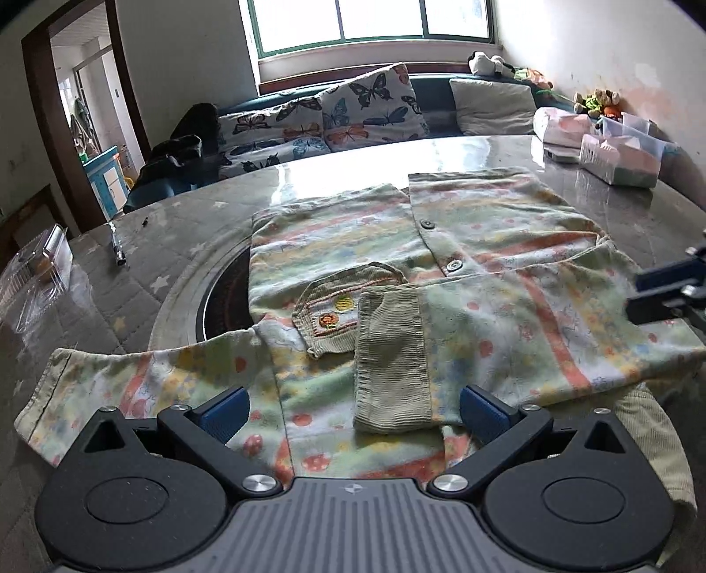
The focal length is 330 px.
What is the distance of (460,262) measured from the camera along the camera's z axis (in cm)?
23.7

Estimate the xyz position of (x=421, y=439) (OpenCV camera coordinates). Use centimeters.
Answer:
(3.1, 6.0, 14.4)

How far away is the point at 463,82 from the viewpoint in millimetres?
1595

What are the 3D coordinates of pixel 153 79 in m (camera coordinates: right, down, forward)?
(-1.249, -1.430, 1.362)

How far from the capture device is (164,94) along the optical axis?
1450 mm

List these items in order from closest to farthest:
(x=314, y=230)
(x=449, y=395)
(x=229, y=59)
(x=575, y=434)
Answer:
(x=575, y=434) → (x=449, y=395) → (x=314, y=230) → (x=229, y=59)

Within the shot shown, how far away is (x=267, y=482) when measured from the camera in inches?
2.39

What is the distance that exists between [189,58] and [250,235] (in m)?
1.973

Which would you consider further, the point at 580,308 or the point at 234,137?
the point at 234,137

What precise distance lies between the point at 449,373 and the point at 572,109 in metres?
2.316

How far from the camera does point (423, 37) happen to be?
2.028 metres

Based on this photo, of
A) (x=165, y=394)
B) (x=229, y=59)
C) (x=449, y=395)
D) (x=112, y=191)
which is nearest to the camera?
(x=449, y=395)

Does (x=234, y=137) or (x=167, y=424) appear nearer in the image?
(x=167, y=424)

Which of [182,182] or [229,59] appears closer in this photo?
[182,182]

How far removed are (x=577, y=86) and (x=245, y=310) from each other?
2.531 metres

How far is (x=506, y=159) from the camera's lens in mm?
424

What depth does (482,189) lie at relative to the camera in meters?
0.333

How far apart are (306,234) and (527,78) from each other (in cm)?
246.4

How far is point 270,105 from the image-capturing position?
62.55 inches

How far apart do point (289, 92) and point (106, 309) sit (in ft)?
6.083

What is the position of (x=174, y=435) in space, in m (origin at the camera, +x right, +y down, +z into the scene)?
(-0.049, 0.034, 0.074)

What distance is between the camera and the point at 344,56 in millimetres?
1993

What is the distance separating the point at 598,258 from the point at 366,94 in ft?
5.863
